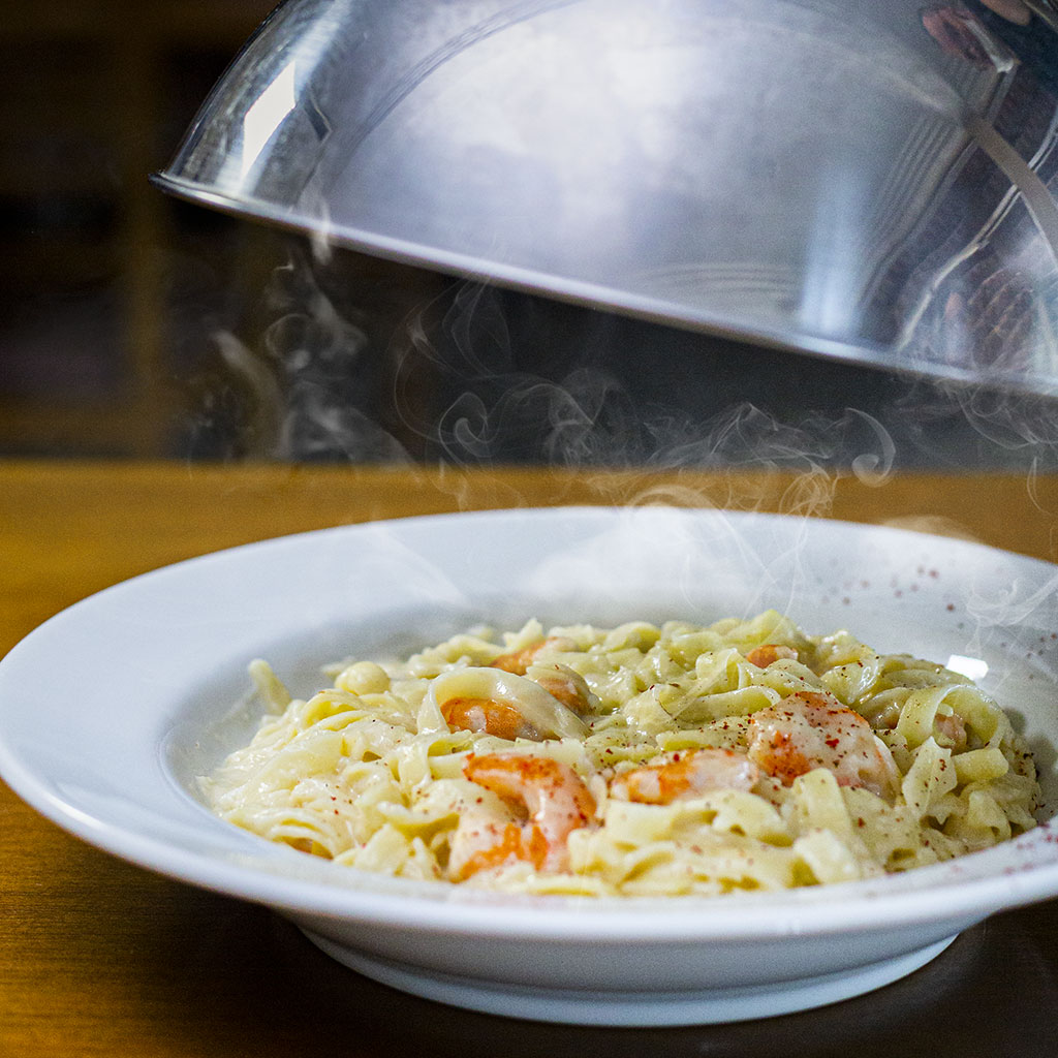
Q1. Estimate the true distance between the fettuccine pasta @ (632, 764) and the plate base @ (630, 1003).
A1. Approximately 0.087 m.

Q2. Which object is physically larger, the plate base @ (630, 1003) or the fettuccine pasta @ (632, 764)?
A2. my pick is the fettuccine pasta

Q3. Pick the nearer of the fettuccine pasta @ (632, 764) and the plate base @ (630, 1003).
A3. That's the plate base.

